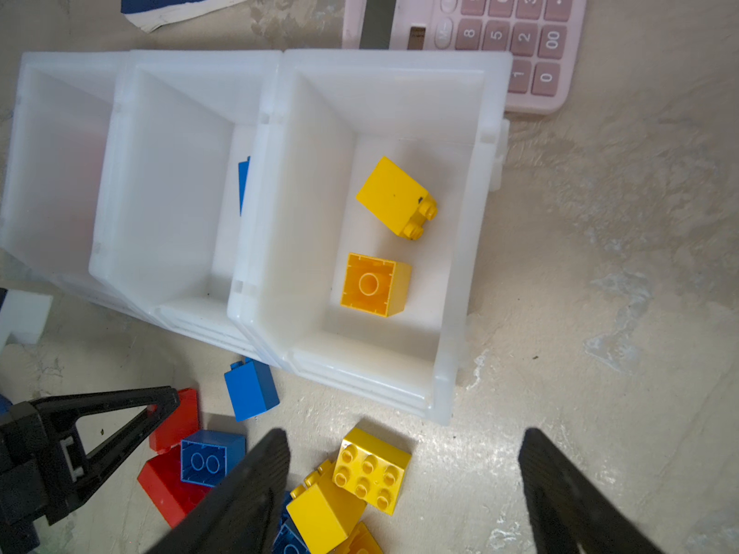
how far sideways is the yellow brick at column 324, row 510 from the tool tip
[A] 53 millimetres right [B] 53 millimetres left
=> [B] 53 millimetres left
How should I move, left or right, to get my gripper in line with the blue brick at column 254, row 399?
[A] right [B] left
=> [B] left
Move the end effector until it points at the yellow square lego at column 398, row 201 — how far in each direction, sideways and vertical?
[A] 1 millimetre left, 37 millimetres up [B] 1 millimetre left, 37 millimetres down
=> [A] 1 millimetre left, 37 millimetres up
need to line the fingers up with the pink calculator at column 528, row 27, which way, left or right?
[A] right [B] left
=> [A] right
What is the projected distance from the fingertips to the yellow brick at column 324, row 510 along the approach direction?
[A] 395 millimetres [B] 113 millimetres [C] 60 millimetres [D] 211 millimetres
=> [C] 60 millimetres
Estimate the distance between the camera and the yellow square lego at column 398, row 201.
[A] 602 millimetres [B] 343 millimetres [C] 1058 millimetres [D] 195 millimetres
=> [D] 195 millimetres
